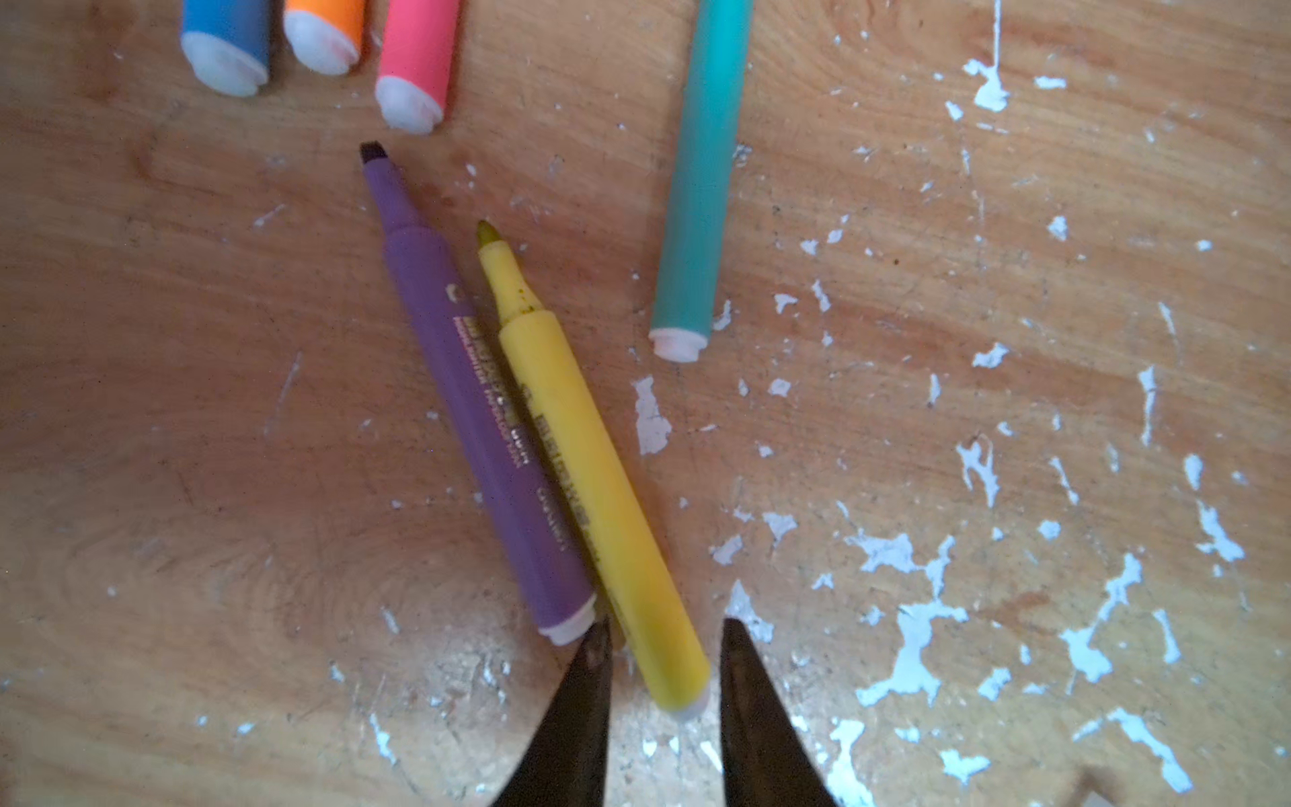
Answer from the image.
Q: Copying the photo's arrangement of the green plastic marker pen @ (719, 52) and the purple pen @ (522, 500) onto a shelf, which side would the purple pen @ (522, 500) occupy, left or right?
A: left
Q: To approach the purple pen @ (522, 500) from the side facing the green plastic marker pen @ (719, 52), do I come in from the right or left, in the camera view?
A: right
